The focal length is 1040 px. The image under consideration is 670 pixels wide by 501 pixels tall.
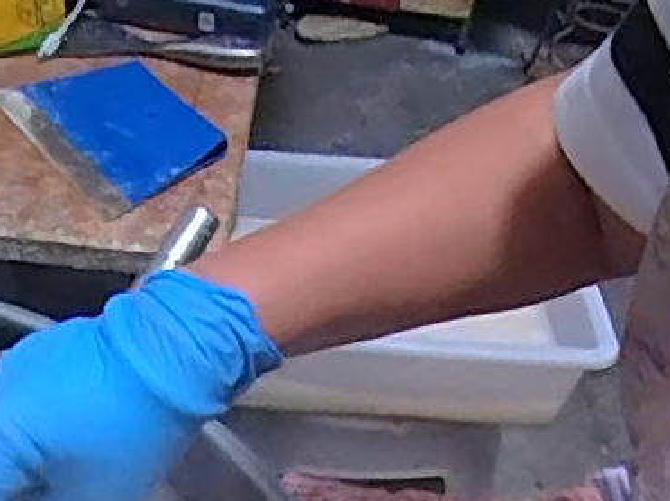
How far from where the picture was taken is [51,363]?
0.384m

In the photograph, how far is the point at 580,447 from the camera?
4.458 ft

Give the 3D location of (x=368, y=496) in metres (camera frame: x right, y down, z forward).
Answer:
(0.020, 0.149, 0.640)

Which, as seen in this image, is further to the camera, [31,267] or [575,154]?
[31,267]

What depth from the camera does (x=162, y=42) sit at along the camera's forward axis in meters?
0.907

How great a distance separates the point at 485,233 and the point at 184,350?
13.6cm

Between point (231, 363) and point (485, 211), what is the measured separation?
0.406 feet

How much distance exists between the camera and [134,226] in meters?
0.712

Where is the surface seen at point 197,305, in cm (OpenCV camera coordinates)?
(-5.0, 2.0, 37.9)

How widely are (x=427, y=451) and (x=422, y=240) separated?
56.8 cm

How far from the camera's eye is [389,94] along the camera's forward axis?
6.377 feet

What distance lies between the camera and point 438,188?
1.429ft

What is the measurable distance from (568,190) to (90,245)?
366 mm

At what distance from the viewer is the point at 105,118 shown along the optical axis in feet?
2.634

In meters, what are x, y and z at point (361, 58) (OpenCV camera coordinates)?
(0.053, -0.387, 2.091)

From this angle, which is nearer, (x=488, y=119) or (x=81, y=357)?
(x=81, y=357)

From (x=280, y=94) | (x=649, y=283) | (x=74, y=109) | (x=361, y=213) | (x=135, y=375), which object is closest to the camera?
(x=649, y=283)

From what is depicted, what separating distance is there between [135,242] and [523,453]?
783 mm

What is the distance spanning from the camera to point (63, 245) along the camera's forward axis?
0.688 m

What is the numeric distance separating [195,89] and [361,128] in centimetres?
103.4

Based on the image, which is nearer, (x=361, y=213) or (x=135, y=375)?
(x=135, y=375)

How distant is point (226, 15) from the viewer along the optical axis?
923 millimetres

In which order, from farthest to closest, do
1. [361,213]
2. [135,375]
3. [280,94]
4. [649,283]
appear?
[280,94] > [361,213] > [135,375] > [649,283]
